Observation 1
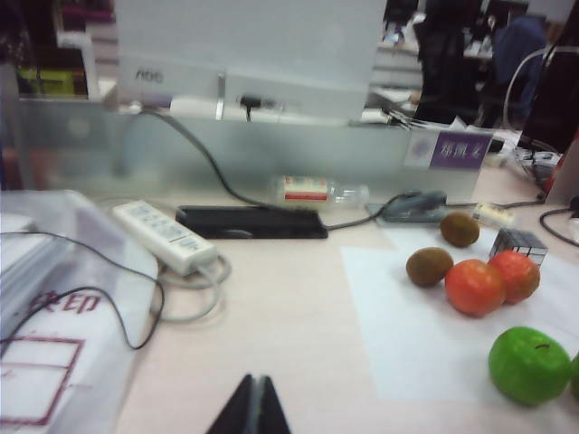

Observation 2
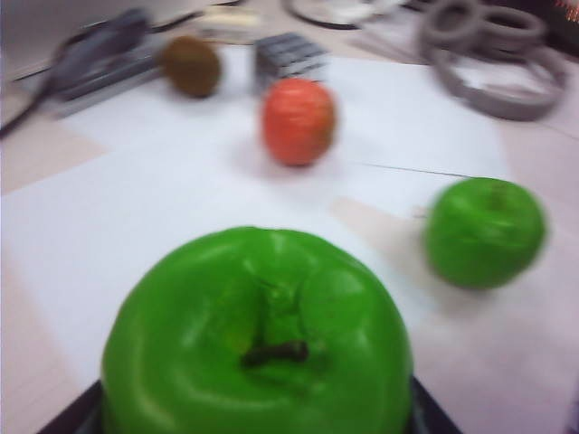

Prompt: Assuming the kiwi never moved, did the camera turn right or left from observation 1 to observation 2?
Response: Right.

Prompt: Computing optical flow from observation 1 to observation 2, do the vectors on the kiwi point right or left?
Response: Left.

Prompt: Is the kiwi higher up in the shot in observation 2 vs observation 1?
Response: Yes.

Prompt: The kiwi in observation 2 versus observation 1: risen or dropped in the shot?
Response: Risen.

